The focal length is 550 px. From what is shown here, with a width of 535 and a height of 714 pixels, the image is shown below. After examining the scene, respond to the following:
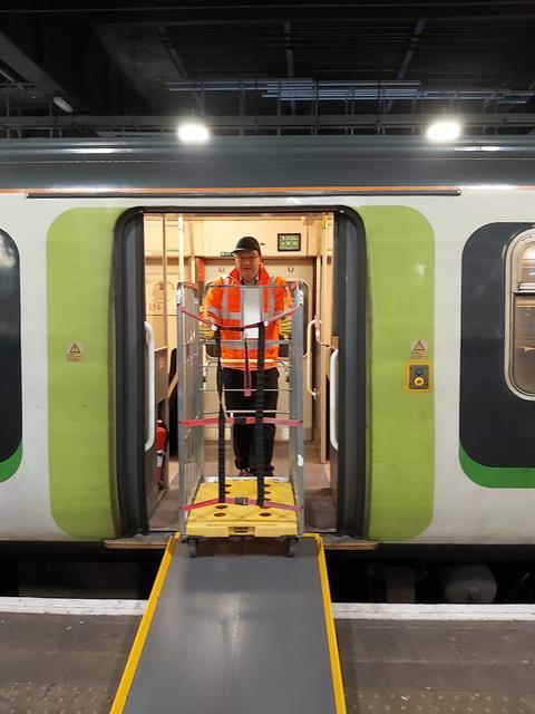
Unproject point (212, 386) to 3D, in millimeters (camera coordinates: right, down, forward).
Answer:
(-579, 310, 5781)

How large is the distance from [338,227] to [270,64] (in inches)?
131

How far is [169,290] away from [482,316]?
3.52m

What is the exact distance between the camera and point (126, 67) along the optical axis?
5.91m

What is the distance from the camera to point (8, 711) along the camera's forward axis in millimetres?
2230

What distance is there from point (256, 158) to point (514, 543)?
107 inches

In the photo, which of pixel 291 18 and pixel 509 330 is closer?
pixel 509 330

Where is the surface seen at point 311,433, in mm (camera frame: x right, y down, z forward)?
(481, 834, 6020)

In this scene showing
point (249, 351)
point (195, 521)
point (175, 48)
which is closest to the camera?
point (195, 521)

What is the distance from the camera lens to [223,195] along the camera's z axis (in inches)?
125

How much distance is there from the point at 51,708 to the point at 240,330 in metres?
2.08

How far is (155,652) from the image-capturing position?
7.55 ft

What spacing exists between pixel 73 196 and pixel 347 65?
3.83 m

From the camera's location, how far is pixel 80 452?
319 cm

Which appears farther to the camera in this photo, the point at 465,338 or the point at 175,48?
the point at 175,48

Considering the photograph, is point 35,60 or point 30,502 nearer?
point 30,502

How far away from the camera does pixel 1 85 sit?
19.5 feet

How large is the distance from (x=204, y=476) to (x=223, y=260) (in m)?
3.14

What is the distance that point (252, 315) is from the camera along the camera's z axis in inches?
132

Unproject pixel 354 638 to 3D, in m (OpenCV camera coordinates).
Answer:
(0.42, 1.34, 2.63)

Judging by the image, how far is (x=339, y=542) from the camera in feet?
10.5

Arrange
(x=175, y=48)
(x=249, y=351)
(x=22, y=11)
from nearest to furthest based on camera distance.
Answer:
(x=249, y=351), (x=22, y=11), (x=175, y=48)

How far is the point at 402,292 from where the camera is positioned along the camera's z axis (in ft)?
10.3
